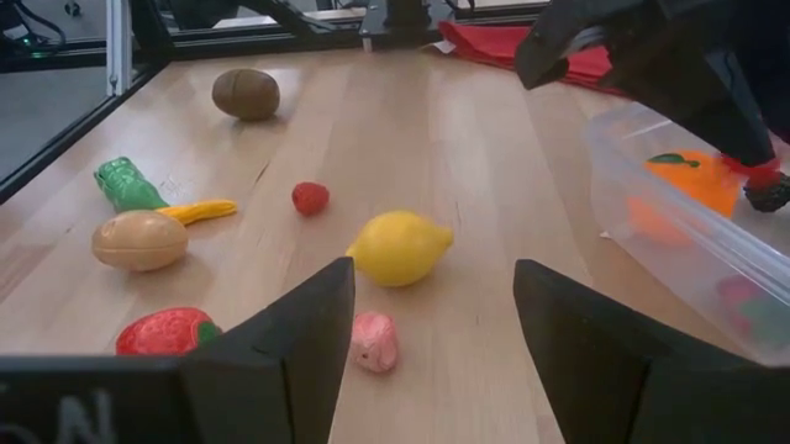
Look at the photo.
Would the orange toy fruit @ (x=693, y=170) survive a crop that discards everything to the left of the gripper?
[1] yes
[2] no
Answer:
1
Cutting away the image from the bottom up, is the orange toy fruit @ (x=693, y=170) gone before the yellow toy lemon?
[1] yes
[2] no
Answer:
2
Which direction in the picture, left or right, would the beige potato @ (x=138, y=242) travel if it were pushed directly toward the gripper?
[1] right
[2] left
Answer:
1
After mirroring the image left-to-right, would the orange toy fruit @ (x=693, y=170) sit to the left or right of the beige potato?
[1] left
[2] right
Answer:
1
